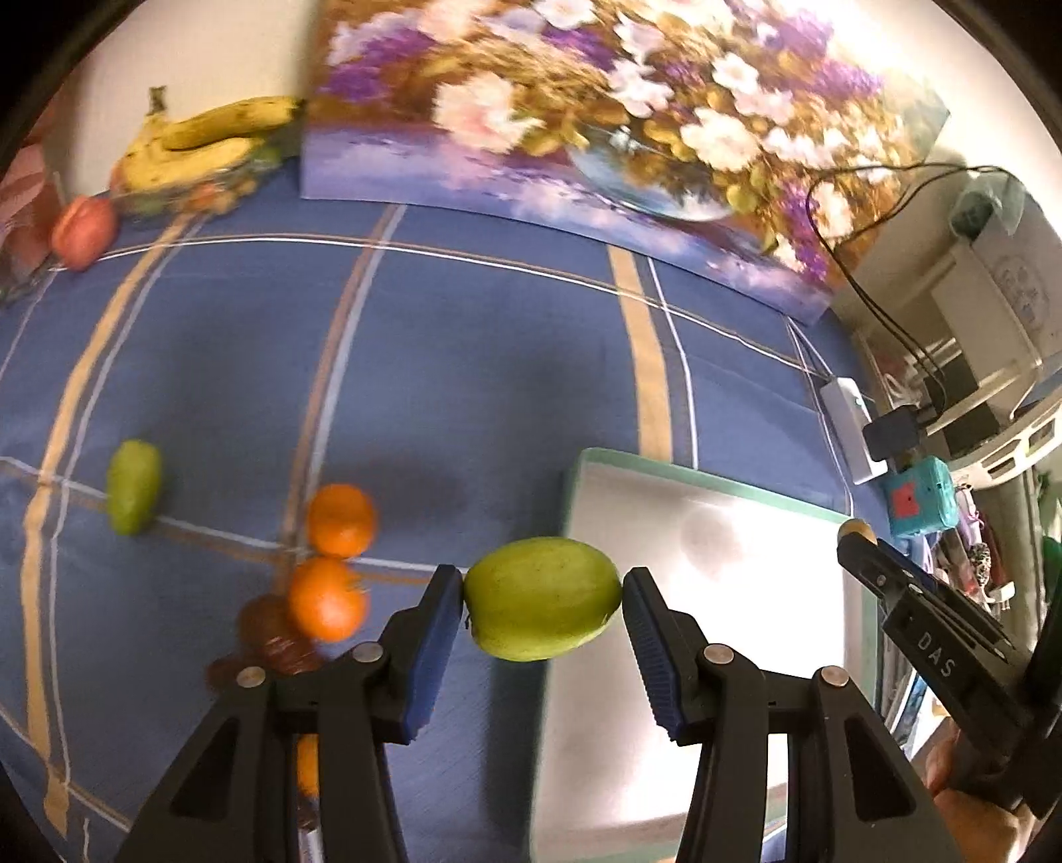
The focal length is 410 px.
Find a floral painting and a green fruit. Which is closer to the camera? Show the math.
Floral painting: pixel (669, 130), depth ~ 23.7 cm
Green fruit: pixel (539, 597), depth ~ 10.2 cm
Compare the depths: 10.2 < 23.7
Closer to the camera: green fruit
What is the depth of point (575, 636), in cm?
10.4
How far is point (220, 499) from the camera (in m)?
0.170
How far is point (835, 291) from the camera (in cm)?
35.9
